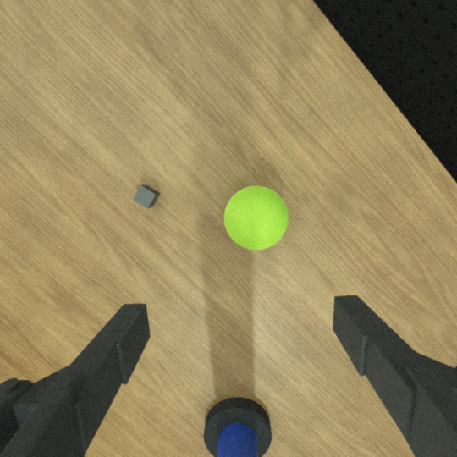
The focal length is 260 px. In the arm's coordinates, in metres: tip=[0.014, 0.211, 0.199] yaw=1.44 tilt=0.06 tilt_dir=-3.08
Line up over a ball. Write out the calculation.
Ball: at (256, 217)
Going straight down, the gripper lands at: (239, 242)
Error right in the image ≈ 0.016 m
Error up in the image ≈ 0.026 m
Image right, in the arm's axes = (cos(yaw), sin(yaw)) = (cos(1.44), sin(1.44)) = (0.130, 0.991)
Image up, in the arm's axes = (-sin(yaw), cos(yaw)) = (-0.991, 0.130)
Move = error right × image right + error up × image up = 0.016 × (0.130, 0.991) + 0.026 × (-0.991, 0.130) = (-0.024, 0.019) m
New position = tip + move = (0.014, 0.211) + (-0.024, 0.019) = (-0.010, 0.230) m
Length of the move = √((-0.024)² + 0.019²) = 0.031 m
Lined up to begin with (within 0.02 m)? 0.031 ≥ 0.02, so no
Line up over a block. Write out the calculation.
Block: at (146, 196)
Going straight down, the gripper lands at: (239, 242)
Error right in the image ≈ -0.099 m
Error up in the image ≈ 0.047 m
Image right, in the arm's axes = (cos(yaw), sin(yaw)) = (cos(1.44), sin(1.44)) = (0.130, 0.991)
Image up, in the arm's axes = (-sin(yaw), cos(yaw)) = (-0.991, 0.130)
Move = error right × image right + error up × image up = -0.099 × (0.130, 0.991) + 0.047 × (-0.991, 0.130) = (-0.059, -0.092) m
New position = tip + move = (0.014, 0.211) + (-0.059, -0.092) = (-0.045, 0.119) m
Length of the move = √((-0.059)² + (-0.092)²) = 0.109 m
Lined up to begin with (within 0.02 m)? 0.109 ≥ 0.02, so no
